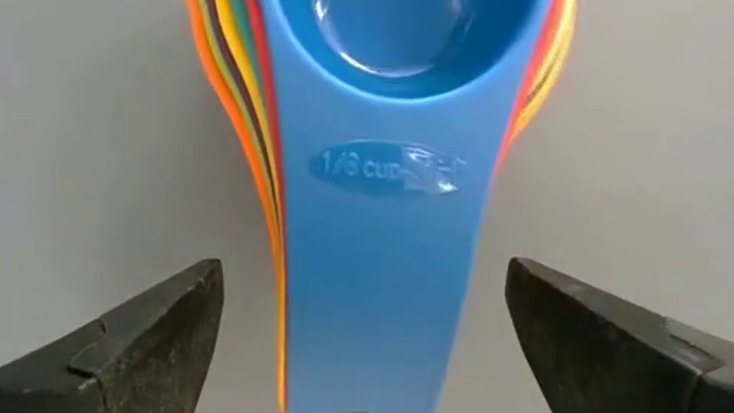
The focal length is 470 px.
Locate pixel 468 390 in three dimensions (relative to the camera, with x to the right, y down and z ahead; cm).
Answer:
(3.4, 6.3, 16.4)

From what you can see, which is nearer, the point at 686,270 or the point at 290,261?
the point at 290,261

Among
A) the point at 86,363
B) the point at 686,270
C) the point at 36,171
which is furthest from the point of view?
the point at 686,270

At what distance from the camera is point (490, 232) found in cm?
16.3

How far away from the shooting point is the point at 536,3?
0.286ft

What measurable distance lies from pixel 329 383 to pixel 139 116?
0.107 meters

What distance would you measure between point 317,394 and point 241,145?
86 mm

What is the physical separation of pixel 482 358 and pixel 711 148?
0.107m

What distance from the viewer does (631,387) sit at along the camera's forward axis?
7.2 cm

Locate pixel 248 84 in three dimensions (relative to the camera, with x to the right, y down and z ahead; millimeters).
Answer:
(-22, -22, 85)

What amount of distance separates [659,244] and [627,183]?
2.4cm

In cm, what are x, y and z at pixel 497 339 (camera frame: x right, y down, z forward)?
(4.4, 4.6, 16.4)

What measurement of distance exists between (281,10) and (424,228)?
46 mm

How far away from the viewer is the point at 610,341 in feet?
0.249

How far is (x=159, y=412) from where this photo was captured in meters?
0.074

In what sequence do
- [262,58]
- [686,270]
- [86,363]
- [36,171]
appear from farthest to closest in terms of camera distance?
1. [686,270]
2. [36,171]
3. [262,58]
4. [86,363]

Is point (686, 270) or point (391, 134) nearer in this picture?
point (391, 134)

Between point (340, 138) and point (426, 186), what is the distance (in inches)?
0.71

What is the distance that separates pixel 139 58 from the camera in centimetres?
14.9

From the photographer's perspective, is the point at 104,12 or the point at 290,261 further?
the point at 104,12

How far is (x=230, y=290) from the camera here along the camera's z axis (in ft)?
0.508

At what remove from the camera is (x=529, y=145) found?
0.163m

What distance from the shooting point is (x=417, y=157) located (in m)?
0.086
